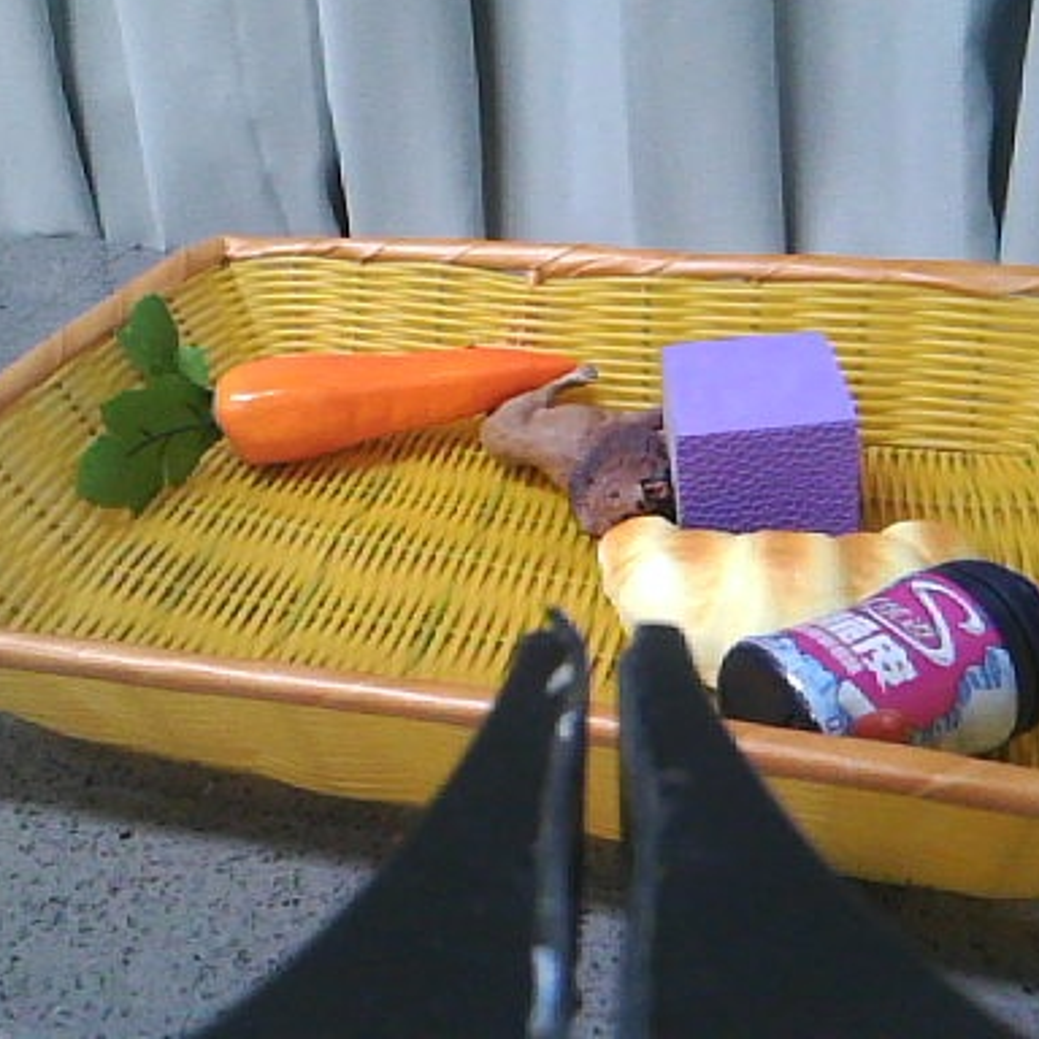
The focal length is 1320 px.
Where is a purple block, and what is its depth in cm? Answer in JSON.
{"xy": [756, 428], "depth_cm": 41.8}
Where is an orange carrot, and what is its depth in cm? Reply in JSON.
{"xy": [385, 396], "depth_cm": 50.5}
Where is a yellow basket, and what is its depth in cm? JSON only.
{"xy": [390, 691], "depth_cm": 29.3}
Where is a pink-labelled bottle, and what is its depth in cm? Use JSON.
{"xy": [902, 658], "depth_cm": 32.8}
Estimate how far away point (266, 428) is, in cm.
49.4
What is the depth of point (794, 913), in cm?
7.2
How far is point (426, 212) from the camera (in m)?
0.715
